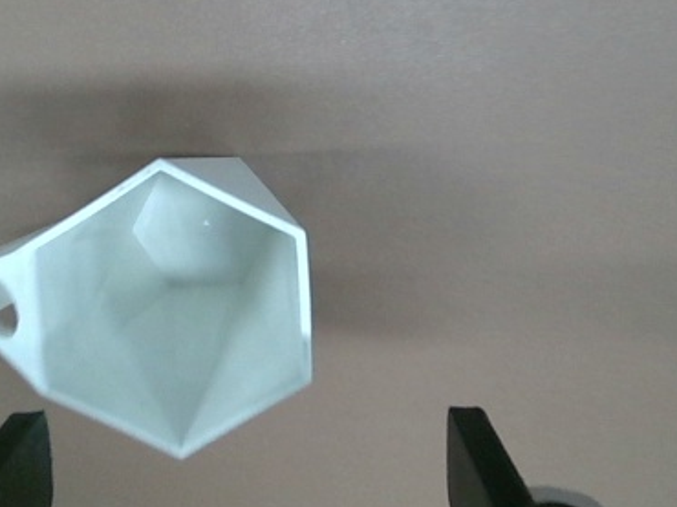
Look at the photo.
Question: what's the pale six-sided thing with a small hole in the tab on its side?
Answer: a hexagonal cup or container

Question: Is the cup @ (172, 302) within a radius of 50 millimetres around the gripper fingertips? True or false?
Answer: false

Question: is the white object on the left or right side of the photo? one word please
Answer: left

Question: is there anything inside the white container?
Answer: no, it looks empty.

